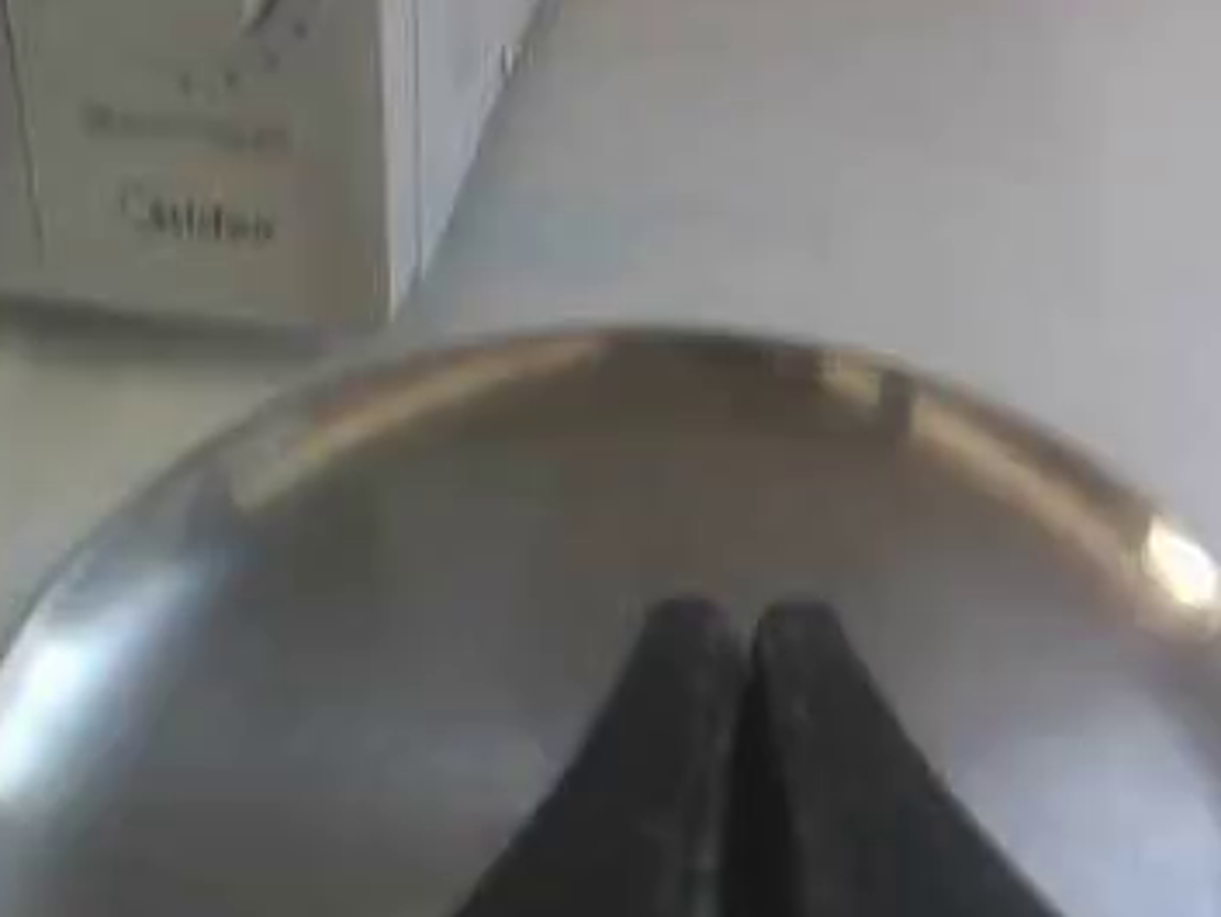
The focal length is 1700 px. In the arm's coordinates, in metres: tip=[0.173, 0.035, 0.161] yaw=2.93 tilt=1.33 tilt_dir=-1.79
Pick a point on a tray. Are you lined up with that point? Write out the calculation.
Tray: at (250, 624)
Going straight down, the gripper lands: below the image
Offset right in the image: about -0.081 m
Offset up in the image: about 0.164 m
Image right, in the arm's axes = (cos(yaw), sin(yaw)) = (cos(2.93), sin(2.93)) = (-0.978, 0.210)
Image up, in the arm's axes = (-sin(yaw), cos(yaw)) = (-0.210, -0.978)
Move = offset right * image right + offset up * image up = -0.081 * (-0.978, 0.210) + 0.164 * (-0.210, -0.978) = (0.045, -0.177) m
New position = tip + move = (0.173, 0.035) + (0.045, -0.177) = (0.218, -0.142) m
Distance to move = sqrt(0.045^2 + (-0.177)^2) = 0.183 m
Lined up (within 0.02 m)? 0.183 >= 0.02, so no
